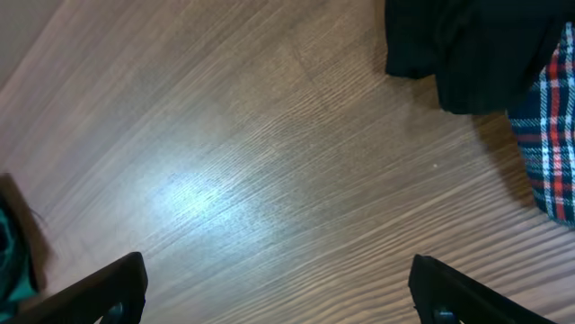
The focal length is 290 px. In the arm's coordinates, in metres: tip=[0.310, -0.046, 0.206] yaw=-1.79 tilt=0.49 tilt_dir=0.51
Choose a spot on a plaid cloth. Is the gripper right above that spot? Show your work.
Plaid cloth: pixel (552, 154)
Going straight down, the gripper lands at: (357, 182)
Gap right in the image ≈ 0.144 m
Gap up in the image ≈ 0.033 m
Image right, in the arm's axes = (cos(yaw), sin(yaw)) = (cos(-1.79), sin(-1.79)) = (-0.217, -0.976)
Image up, in the arm's axes = (-sin(yaw), cos(yaw)) = (0.976, -0.217)
Move = gap right × image right + gap up × image up = 0.144 × (-0.217, -0.976) + 0.033 × (0.976, -0.217) = (0.001, -0.148) m
Target = tip + move = (0.310, -0.046) + (0.001, -0.148) = (0.311, -0.194) m
Length of the move = √(0.001² + (-0.148)²) = 0.148 m
Lined up (within 0.02 m)? 0.148 ≥ 0.02, so no
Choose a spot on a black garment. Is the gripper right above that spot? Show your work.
Black garment: pixel (467, 45)
Going straight down, the gripper lands at: (357, 182)
Gap right in the image ≈ 0.079 m
Gap up in the image ≈ 0.108 m
Image right, in the arm's axes = (cos(yaw), sin(yaw)) = (cos(-1.79), sin(-1.79)) = (-0.217, -0.976)
Image up, in the arm's axes = (-sin(yaw), cos(yaw)) = (0.976, -0.217)
Move = gap right × image right + gap up × image up = 0.079 × (-0.217, -0.976) + 0.108 × (0.976, -0.217) = (0.088, -0.101) m
Target = tip + move = (0.310, -0.046) + (0.088, -0.101) = (0.398, -0.147) m
Length of the move = √(0.088² + (-0.101)²) = 0.134 m
Lined up (within 0.02 m)? 0.134 ≥ 0.02, so no
